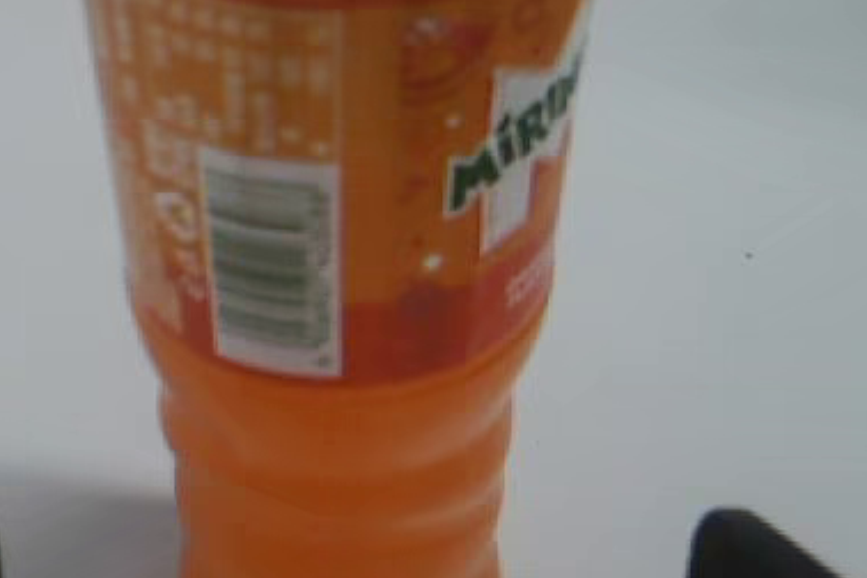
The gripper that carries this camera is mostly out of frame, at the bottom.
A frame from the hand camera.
[INFO] the meinianda bottle at (x=342, y=349) gripper-relative location: Right 0.000 m, up 0.015 m, forward 0.022 m
